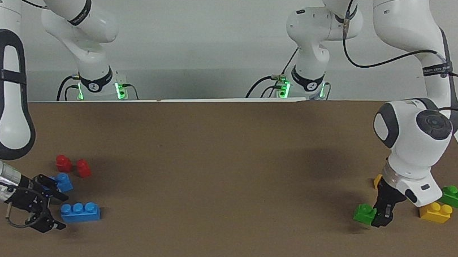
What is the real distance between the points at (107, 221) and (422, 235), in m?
0.871
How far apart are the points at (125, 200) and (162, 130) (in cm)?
28.6
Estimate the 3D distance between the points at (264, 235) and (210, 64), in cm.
121.7
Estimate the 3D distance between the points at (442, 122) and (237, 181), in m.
0.536
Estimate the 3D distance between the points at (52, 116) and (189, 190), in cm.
55.8
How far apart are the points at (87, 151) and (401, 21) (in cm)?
91.0
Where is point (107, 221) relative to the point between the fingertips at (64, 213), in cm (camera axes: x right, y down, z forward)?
10.8, 2.7, 2.7
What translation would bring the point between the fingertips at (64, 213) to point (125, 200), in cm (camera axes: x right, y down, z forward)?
14.9, -2.9, 6.7
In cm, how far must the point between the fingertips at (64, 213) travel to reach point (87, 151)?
24.2
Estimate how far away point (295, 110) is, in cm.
122.9
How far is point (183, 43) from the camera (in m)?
1.771
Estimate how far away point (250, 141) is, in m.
1.141
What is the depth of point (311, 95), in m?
1.361
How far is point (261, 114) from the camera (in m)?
1.213
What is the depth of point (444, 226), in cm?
97.1
